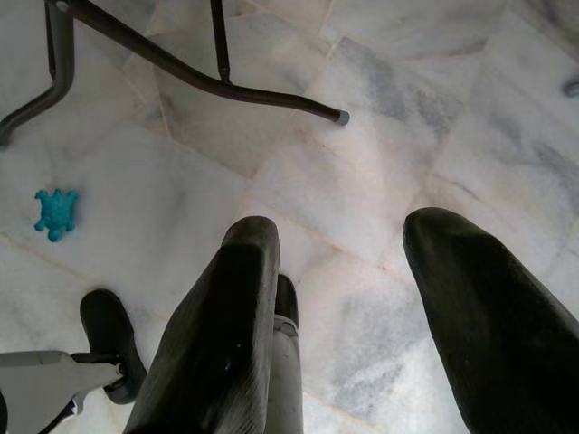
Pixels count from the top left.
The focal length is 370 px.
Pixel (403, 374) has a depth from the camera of 633 millimeters.
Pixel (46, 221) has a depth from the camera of 629 millimeters.
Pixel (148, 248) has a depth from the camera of 644 millimeters.
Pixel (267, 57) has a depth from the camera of 694 millimeters.
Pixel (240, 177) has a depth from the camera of 667 millimeters.
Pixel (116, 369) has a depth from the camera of 567 millimeters.
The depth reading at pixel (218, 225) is 655 millimeters.
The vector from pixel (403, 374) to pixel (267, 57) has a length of 632 millimeters.
